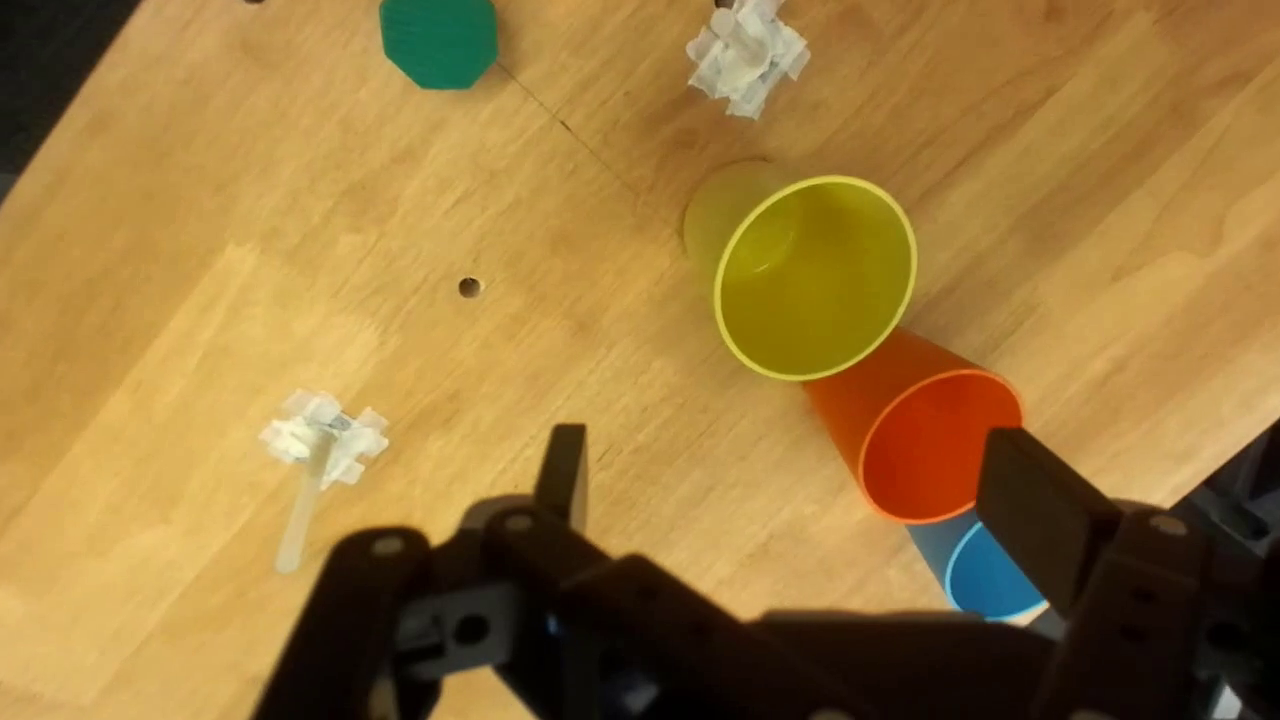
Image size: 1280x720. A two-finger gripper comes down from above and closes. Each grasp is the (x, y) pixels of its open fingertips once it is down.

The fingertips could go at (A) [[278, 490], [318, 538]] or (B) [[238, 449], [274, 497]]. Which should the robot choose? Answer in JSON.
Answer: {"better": "A", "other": "misses"}

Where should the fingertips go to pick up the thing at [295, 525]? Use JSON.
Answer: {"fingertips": [[259, 515], [339, 530]]}

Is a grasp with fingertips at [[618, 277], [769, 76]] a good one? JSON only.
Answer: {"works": false, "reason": "slips"}

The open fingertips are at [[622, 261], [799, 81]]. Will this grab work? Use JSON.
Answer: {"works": false, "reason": "slips"}

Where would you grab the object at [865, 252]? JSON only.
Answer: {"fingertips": [[712, 344], [864, 164]]}

